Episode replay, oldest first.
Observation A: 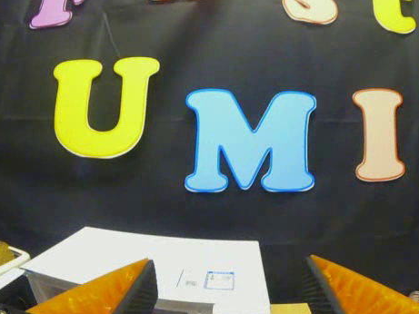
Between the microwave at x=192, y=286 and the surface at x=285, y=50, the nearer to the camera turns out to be the microwave at x=192, y=286.
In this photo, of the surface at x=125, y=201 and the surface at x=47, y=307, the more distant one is the surface at x=125, y=201.
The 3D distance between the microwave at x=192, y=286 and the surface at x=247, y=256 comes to 15.5 centimeters.
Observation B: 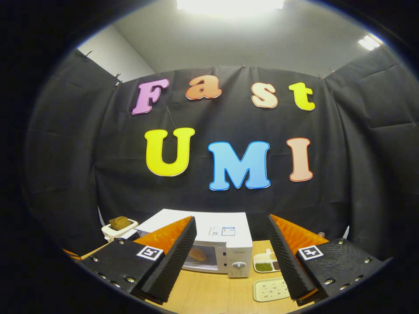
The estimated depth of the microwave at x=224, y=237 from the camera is 36.4 centimeters.
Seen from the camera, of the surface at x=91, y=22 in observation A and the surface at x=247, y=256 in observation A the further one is the surface at x=91, y=22 in observation A.
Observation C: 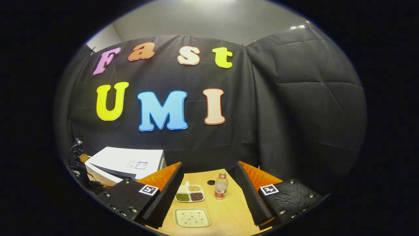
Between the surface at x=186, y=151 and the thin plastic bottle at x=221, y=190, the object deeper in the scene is the surface at x=186, y=151.
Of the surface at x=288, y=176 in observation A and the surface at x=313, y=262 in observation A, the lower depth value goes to the surface at x=313, y=262 in observation A.
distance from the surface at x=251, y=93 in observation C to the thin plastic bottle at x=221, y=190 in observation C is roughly 78.5 centimeters
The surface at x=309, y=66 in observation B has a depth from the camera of 129.1 centimeters.
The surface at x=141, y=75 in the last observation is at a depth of 57.1 centimeters.
